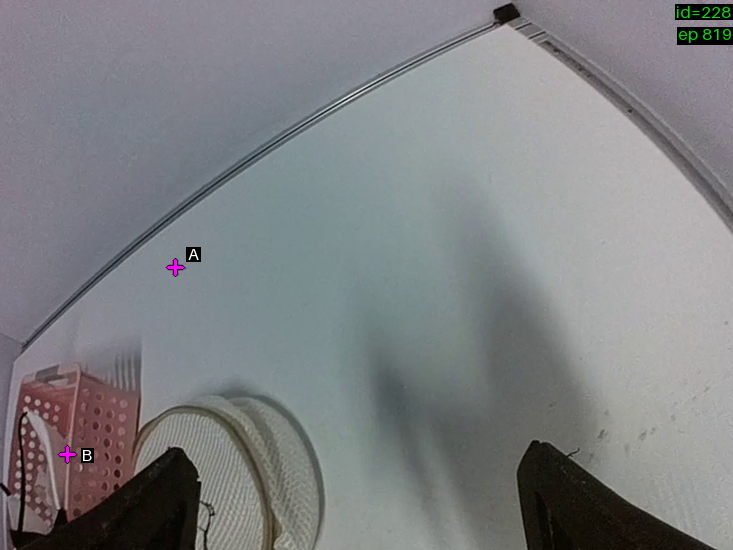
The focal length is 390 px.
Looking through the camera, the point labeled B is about 26.2 centimeters away.
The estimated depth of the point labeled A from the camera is 43.8 centimeters.
